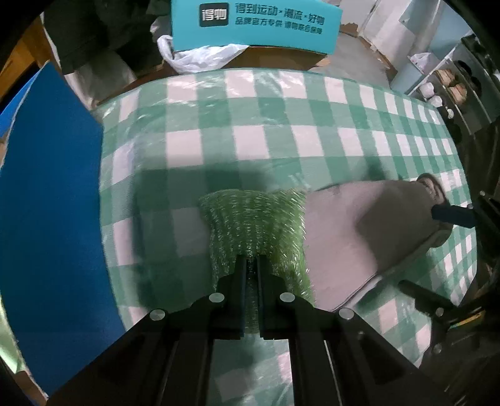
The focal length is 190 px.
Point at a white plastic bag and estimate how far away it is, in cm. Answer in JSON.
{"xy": [205, 58], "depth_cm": 25.9}
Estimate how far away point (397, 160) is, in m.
0.20
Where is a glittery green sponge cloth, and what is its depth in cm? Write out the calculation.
Position in the image: (249, 223)
Endpoints: (209, 251), (303, 244)
Apparent size = √((303 − 209)² + (251 − 244)²) = 94 px
Real size ≈ 6.7 cm
Distance from the camera = focal length × real size / apparent size = 190 × 6.7 / 94 = 13.5 cm
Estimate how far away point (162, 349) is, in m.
0.05
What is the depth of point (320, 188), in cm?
17.2
